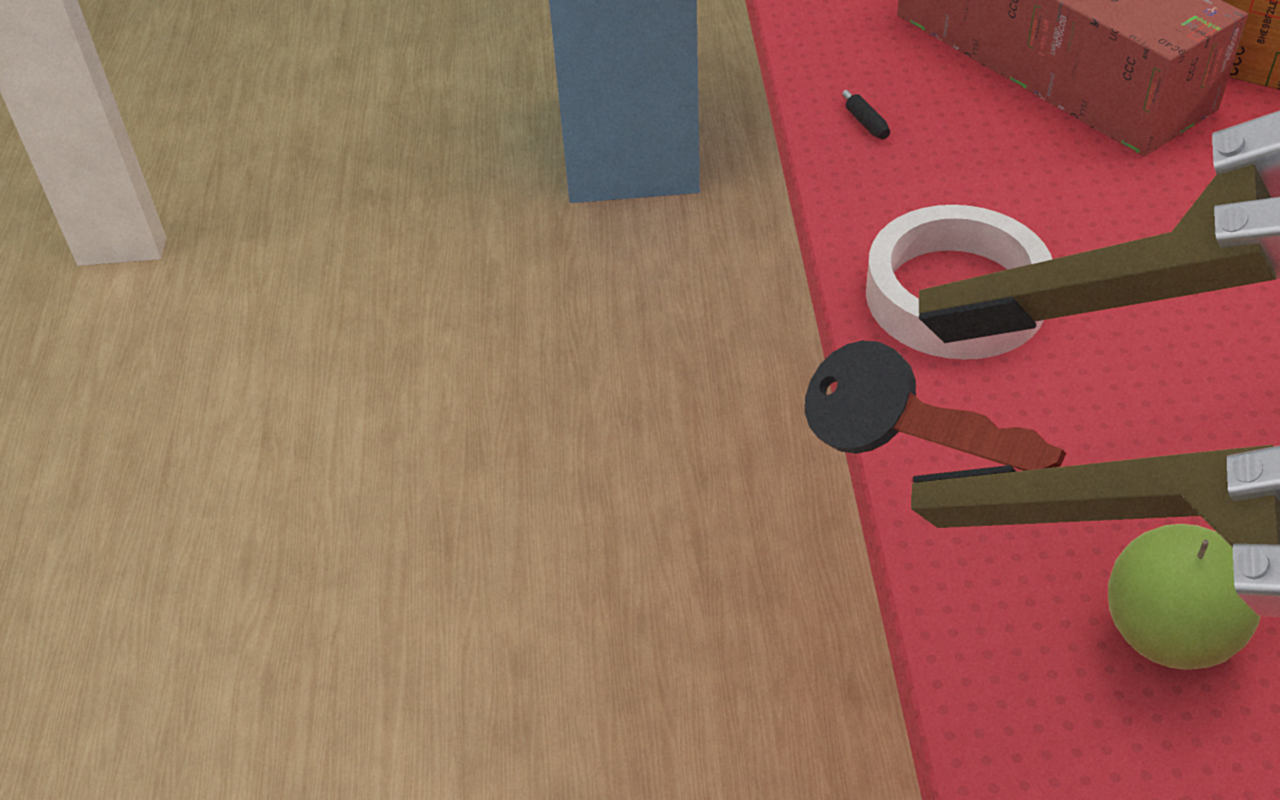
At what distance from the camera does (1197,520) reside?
684mm

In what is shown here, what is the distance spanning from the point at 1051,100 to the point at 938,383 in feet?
0.863

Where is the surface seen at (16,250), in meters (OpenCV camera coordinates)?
(-0.976, -0.234, 2.235)

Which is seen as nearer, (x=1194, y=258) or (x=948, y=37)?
(x=1194, y=258)

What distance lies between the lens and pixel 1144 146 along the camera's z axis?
0.867 meters

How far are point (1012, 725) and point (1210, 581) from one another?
103 millimetres

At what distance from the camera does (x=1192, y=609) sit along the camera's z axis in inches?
23.27

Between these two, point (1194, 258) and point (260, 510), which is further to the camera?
point (260, 510)

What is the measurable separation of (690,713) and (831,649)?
0.186m

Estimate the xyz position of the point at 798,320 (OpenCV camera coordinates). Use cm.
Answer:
(22.8, -11.4, 205.5)

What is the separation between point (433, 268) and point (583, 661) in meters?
0.743

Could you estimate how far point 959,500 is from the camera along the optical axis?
0.249m

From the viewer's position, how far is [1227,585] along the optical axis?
1.945ft

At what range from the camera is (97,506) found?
187.4 centimetres

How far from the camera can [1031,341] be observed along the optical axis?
770 millimetres

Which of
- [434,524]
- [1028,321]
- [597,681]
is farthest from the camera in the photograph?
[434,524]

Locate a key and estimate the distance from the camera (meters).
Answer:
(894, 407), 0.269 meters

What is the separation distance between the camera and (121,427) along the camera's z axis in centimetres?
196.9
